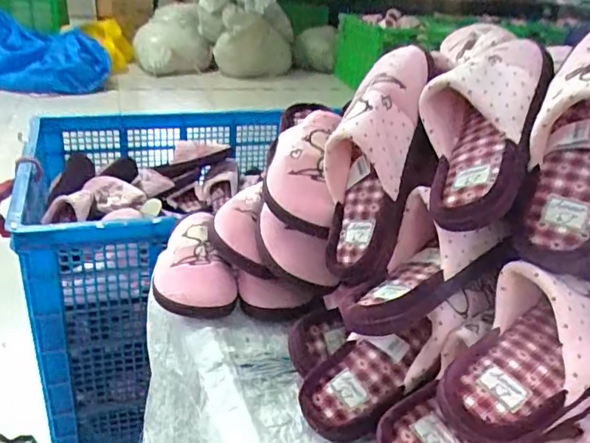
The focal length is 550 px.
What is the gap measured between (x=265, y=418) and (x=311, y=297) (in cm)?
16.4

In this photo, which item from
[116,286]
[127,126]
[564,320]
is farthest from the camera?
[127,126]

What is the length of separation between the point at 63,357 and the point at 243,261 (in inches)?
18.71

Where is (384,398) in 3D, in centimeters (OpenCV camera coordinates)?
(8.1, 16.0, 50.1)

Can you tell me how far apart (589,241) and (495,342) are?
0.354 feet

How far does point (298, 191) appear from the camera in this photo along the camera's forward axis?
59.9 centimetres

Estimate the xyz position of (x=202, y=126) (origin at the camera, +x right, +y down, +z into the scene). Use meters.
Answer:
(-0.250, -0.256, 1.497)

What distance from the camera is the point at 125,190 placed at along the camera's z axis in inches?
47.70

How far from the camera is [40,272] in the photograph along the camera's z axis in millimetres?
844

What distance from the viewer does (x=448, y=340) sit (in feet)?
1.575

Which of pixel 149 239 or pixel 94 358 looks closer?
pixel 149 239

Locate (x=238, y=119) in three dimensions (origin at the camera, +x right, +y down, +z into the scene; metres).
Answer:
(-0.157, -0.283, 1.543)

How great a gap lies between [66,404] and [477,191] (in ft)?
2.728

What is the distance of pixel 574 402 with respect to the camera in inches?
16.00

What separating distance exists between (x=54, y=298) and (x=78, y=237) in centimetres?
12.3

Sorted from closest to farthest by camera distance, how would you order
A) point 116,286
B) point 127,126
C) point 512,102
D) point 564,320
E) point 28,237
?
1. point 564,320
2. point 512,102
3. point 28,237
4. point 116,286
5. point 127,126

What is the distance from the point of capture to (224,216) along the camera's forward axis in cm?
67.0

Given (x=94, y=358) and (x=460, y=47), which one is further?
(x=94, y=358)

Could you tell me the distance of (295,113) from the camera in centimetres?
75.0

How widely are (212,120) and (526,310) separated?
1147 mm

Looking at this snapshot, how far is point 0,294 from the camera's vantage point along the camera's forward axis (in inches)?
59.34

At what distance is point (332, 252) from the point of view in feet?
1.859

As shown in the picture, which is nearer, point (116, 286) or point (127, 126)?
point (116, 286)
